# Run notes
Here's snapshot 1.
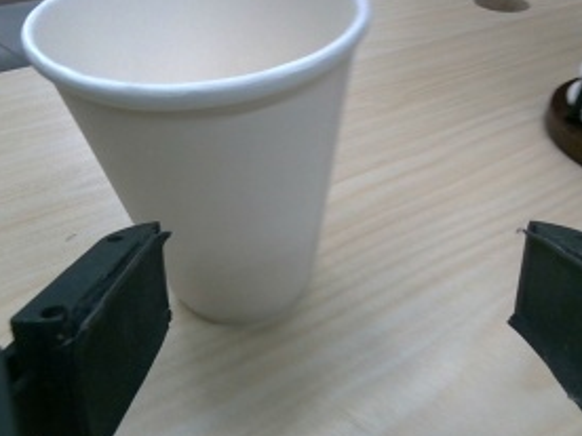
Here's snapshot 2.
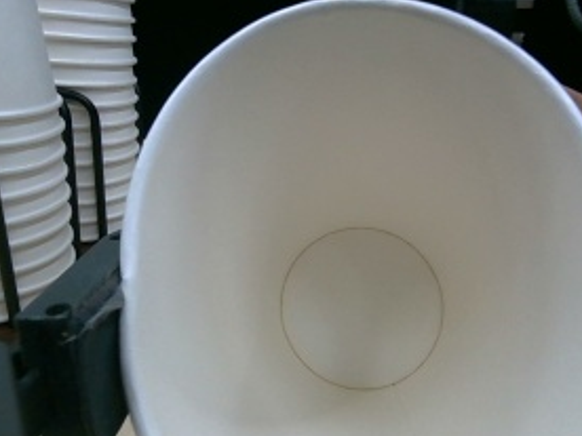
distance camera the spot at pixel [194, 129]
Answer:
About 3.2 inches
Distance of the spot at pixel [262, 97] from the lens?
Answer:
About 3.4 inches
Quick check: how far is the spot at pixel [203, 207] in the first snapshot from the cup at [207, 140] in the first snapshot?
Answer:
About 0.9 inches
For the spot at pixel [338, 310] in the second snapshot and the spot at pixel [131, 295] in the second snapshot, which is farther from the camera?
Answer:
The spot at pixel [338, 310] in the second snapshot
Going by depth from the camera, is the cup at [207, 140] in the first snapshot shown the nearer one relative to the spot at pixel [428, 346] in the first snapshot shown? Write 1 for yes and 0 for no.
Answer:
1
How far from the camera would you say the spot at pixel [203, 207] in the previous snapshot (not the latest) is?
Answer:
About 5.0 inches
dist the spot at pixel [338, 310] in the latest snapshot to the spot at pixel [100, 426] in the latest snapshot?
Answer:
About 3.2 inches
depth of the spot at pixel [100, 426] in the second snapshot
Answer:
About 2.7 inches
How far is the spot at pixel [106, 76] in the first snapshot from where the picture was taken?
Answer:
About 5.9 inches
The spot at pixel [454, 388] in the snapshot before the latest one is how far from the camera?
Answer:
About 6.0 inches
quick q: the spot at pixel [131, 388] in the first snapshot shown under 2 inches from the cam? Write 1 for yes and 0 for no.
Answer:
0
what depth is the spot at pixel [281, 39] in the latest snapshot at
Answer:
About 3.2 inches
